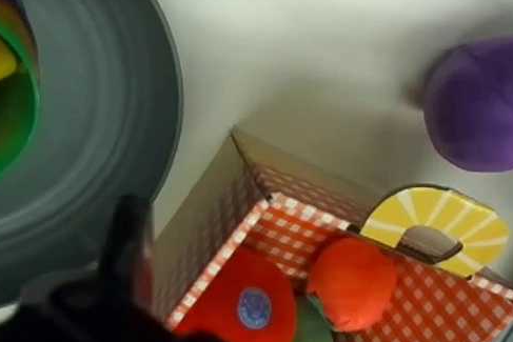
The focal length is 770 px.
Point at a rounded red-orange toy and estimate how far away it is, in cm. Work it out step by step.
Position in the image: (354, 284)
Endpoints: (309, 272), (392, 298)
Apparent span = sqrt((392 - 309)^2 + (298 - 272)^2) = 87 px
Real span ≈ 5.1 cm
Depth = focal length * real span / apparent span = 770 * 5.1 / 87 = 45.1 cm
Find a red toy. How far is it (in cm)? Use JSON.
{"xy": [249, 309], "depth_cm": 41.4}
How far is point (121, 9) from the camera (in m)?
0.373
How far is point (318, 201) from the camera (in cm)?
36.8
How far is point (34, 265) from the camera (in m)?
0.438
